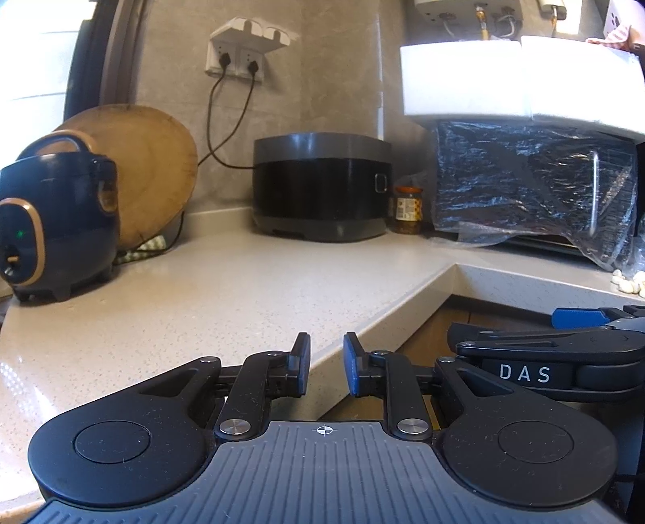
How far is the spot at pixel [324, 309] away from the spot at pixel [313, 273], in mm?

127 mm.

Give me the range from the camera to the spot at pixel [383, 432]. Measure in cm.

5.9 cm.

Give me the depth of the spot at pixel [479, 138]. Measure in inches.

19.7 in.

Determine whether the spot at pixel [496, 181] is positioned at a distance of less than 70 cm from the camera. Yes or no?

Yes.

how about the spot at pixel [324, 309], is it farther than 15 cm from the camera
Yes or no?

Yes.

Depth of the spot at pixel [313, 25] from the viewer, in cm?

81.4 cm.

